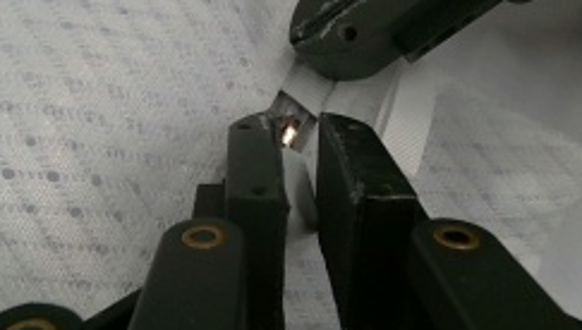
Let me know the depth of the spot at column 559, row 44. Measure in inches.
In this image, the depth of the spot at column 559, row 44 is roughly 7.0 inches.
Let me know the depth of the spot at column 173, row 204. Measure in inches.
In this image, the depth of the spot at column 173, row 204 is roughly 4.0 inches.
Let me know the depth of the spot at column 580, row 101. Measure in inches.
In this image, the depth of the spot at column 580, row 101 is roughly 6.8 inches.
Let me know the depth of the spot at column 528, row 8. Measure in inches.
In this image, the depth of the spot at column 528, row 8 is roughly 6.9 inches.
